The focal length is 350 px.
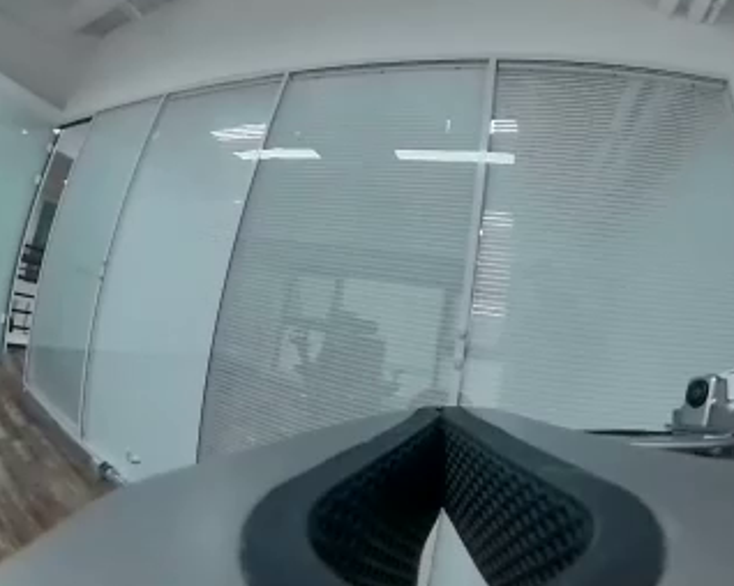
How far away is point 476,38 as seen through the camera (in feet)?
4.435

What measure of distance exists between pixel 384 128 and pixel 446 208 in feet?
1.661

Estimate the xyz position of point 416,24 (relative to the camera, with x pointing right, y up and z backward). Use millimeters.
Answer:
(208, 1397, -1489)

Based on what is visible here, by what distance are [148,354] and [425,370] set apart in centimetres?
150.2

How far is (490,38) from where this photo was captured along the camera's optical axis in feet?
4.348

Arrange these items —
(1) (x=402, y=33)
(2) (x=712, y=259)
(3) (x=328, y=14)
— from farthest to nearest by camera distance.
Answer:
(3) (x=328, y=14) > (1) (x=402, y=33) > (2) (x=712, y=259)

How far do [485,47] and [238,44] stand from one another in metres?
1.648

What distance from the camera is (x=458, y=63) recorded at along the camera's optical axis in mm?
1375

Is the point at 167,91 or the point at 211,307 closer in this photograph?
the point at 211,307

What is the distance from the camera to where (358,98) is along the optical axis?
60.73 inches

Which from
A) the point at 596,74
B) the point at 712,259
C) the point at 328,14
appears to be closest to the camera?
the point at 712,259

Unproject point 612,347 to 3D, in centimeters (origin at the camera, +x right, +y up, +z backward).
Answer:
(82.7, -21.2, -101.6)

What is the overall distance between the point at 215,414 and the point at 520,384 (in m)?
1.329

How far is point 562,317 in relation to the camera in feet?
3.596

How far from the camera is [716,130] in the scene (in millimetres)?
900

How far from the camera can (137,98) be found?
92.34 inches

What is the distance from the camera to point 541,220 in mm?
1161

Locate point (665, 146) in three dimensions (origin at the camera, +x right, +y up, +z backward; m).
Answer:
(1.175, 0.564, -0.991)

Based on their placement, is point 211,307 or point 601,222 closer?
point 601,222

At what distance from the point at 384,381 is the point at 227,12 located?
2.799 meters

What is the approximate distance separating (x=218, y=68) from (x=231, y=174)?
3.003 ft

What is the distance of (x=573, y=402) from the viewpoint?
104.6cm

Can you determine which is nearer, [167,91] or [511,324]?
[511,324]
